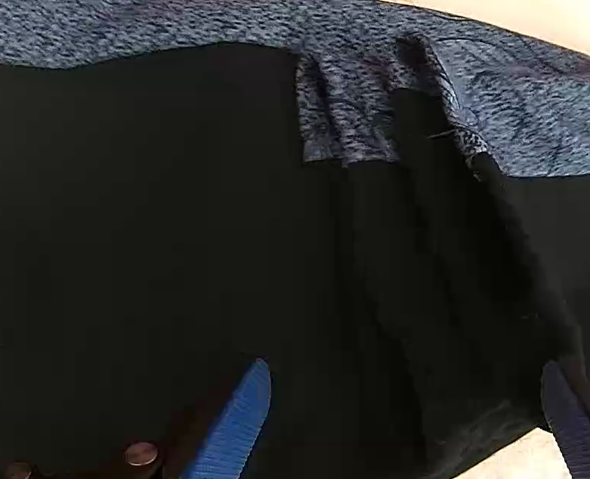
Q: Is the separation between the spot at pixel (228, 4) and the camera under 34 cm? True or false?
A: True.
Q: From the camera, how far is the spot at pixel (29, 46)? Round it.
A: Depth: 14 cm.
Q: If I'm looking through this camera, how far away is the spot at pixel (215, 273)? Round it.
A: Roughly 15 cm.
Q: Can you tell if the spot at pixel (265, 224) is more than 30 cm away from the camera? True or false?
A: False.
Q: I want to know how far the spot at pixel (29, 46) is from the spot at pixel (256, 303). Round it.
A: It's about 12 cm.
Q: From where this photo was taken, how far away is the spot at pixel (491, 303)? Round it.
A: Around 14 cm.
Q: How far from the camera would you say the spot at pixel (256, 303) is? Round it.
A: Close to 15 cm.
